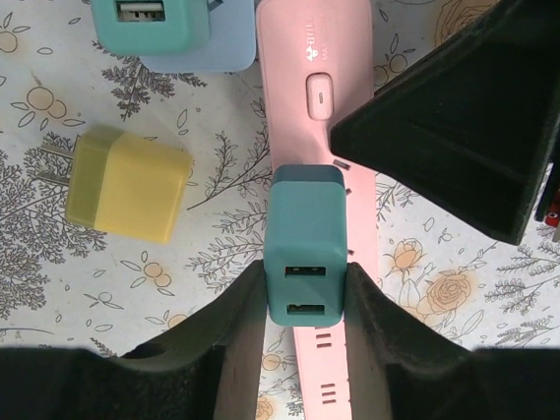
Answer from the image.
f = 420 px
Operator: How much distance lies between the teal plug @ (307, 232) and the blue power strip @ (232, 36), point to point in centimetres? Round it.
Robot: 8 centimeters
Operator: How much distance lies between the pink power strip @ (317, 61) and pixel (250, 31), point to point in centimetres? Round it.
Robot: 3 centimeters
Operator: How much distance lies between pixel (553, 403) and the yellow charger @ (130, 183), point to point in centimetres? Round it.
Robot: 17 centimeters
Operator: How much distance lies between pixel (223, 158) and pixel (32, 69), point to point in centimetres? Round it.
Robot: 9 centimeters
Operator: How much distance lies between pixel (496, 7) and pixel (407, 238), point to point in centimetres? Round it.
Robot: 14 centimeters
Operator: Is the blue power strip @ (232, 36) less than 7 centimeters from the camera?
Robot: no
Operator: Can you see whether the pink power strip @ (317, 61) or the teal plug @ (307, 232) is farther from the camera?
Robot: the pink power strip
